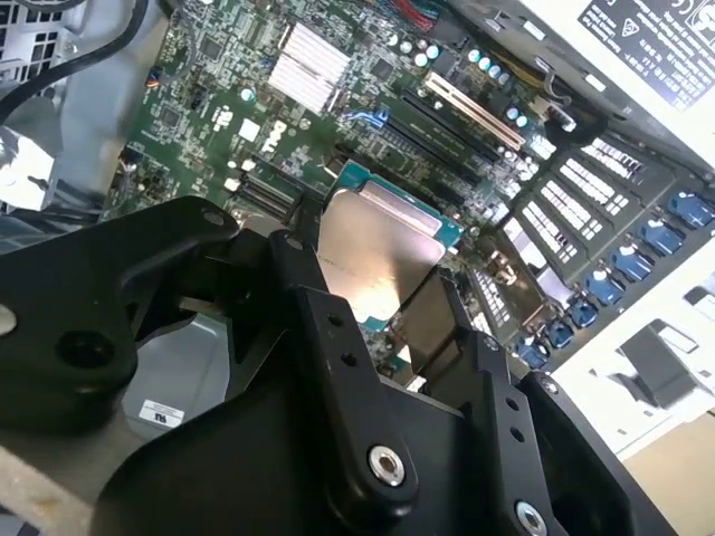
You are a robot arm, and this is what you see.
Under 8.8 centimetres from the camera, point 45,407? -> yes
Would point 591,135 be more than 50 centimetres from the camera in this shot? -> no
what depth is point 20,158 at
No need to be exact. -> approx. 26 centimetres
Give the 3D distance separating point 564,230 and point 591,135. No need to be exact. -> approx. 6 centimetres
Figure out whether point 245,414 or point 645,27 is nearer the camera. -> point 245,414
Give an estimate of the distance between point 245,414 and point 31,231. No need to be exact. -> approx. 42 centimetres
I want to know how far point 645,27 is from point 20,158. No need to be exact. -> approx. 32 centimetres
